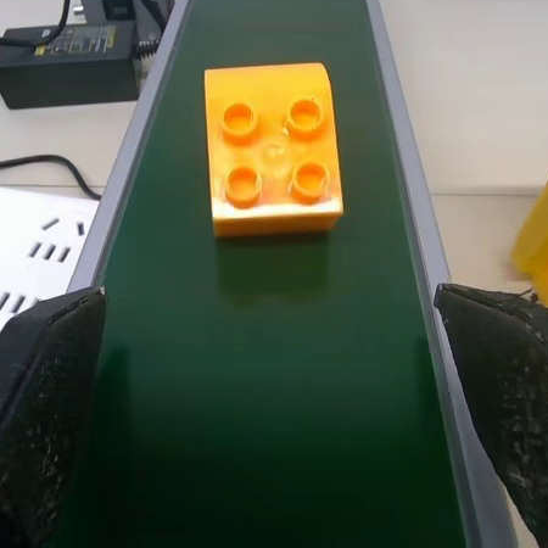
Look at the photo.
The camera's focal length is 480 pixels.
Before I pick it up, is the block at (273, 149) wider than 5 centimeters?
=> No
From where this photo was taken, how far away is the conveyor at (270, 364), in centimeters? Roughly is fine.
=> 10
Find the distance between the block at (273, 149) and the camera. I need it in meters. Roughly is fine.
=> 0.12
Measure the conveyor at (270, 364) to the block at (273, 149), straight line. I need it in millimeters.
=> 51
